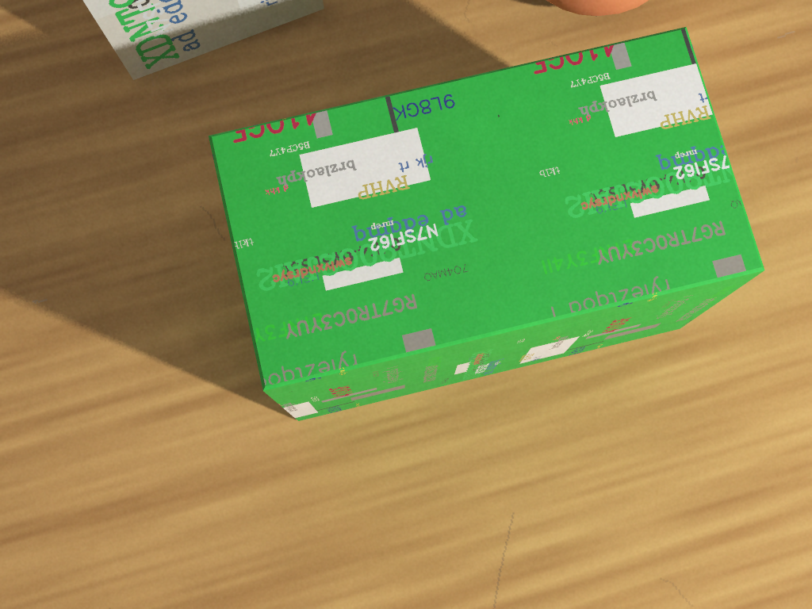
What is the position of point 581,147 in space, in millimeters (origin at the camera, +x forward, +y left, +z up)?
(242, -42, 37)

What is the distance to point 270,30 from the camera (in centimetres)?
33.2

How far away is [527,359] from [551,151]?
0.242ft

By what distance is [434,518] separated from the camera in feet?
0.99

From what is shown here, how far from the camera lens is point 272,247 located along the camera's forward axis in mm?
237

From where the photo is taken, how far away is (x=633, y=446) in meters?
0.30

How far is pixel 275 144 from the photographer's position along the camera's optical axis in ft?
0.80

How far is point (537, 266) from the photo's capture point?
0.24 m

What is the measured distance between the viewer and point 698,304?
0.872 feet

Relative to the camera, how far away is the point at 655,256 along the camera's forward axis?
0.24m

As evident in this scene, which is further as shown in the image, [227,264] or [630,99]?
[227,264]

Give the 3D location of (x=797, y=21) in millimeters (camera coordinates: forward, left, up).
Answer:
(332, -127, 92)

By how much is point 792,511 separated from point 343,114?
0.579 ft

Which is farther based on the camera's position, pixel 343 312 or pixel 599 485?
pixel 599 485

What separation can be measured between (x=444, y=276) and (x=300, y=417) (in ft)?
0.28

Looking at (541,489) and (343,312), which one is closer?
(343,312)

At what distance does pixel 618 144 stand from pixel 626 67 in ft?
0.07

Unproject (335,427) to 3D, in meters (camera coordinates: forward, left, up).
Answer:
(0.306, 0.021, -0.037)

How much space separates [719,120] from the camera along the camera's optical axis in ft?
1.07

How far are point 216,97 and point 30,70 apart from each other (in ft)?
0.20
